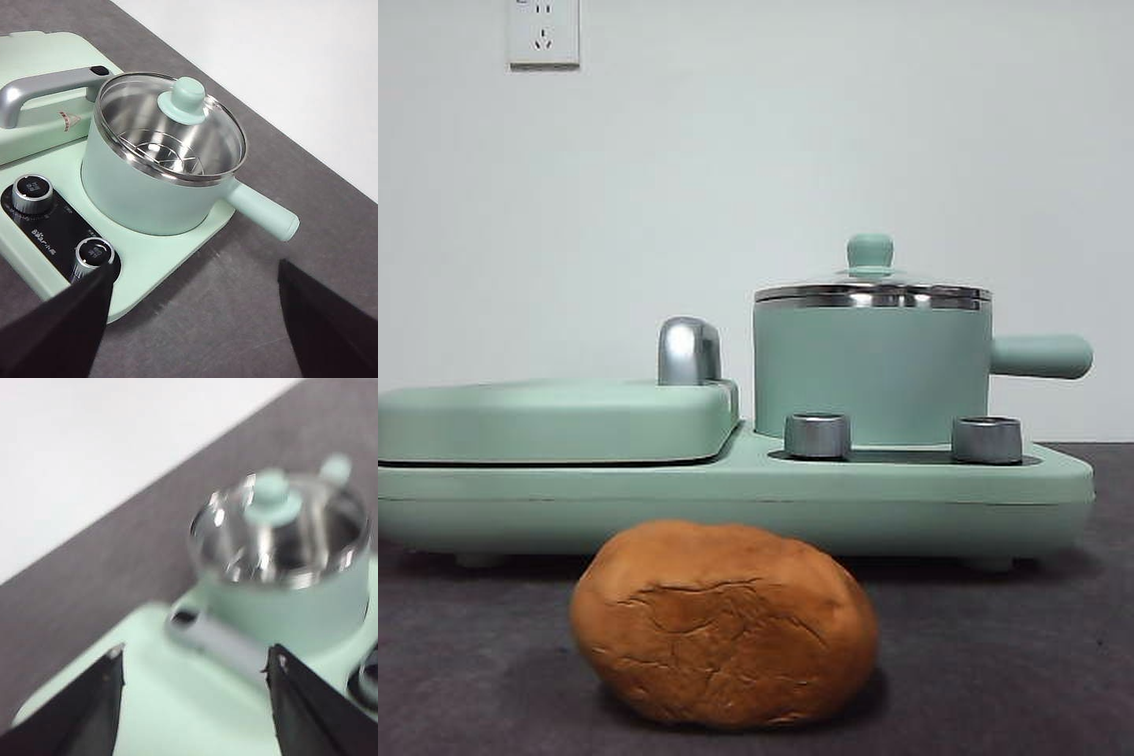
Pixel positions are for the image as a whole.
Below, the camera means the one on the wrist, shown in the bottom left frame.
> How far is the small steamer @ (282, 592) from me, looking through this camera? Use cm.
37.2 cm.
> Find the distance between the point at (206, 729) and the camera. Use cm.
35.4 cm.
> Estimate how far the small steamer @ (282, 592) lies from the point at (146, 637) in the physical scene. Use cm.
13.8 cm.
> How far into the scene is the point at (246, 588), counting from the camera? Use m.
0.380 m.
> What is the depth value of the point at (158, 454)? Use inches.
33.1 in.
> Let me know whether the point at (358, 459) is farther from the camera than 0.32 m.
Yes.
